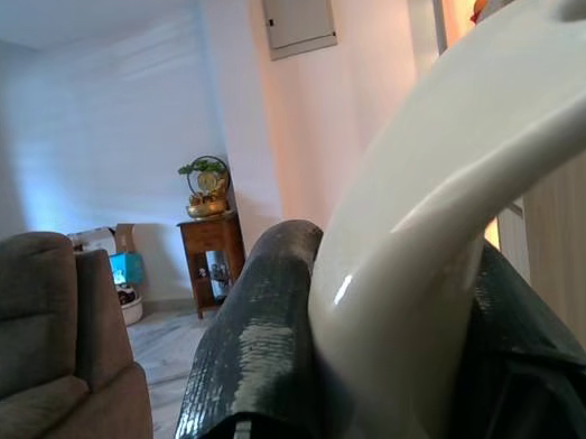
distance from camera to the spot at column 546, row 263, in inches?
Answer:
Approx. 36 inches.
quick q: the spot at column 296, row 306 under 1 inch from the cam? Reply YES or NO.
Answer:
NO.
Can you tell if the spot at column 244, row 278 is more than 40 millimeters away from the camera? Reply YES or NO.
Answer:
YES.
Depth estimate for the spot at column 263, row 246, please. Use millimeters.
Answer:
Approx. 76 millimeters.
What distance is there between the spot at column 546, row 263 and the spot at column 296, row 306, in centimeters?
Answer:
Approx. 98 centimeters.
